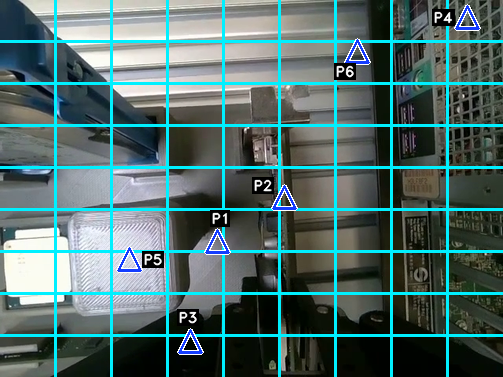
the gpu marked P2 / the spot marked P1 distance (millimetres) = 90
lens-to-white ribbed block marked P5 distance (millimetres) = 77
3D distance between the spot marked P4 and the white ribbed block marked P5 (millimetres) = 179
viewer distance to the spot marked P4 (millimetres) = 145
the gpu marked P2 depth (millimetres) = 143
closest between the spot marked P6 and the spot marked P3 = spot marked P3
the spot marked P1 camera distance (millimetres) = 218
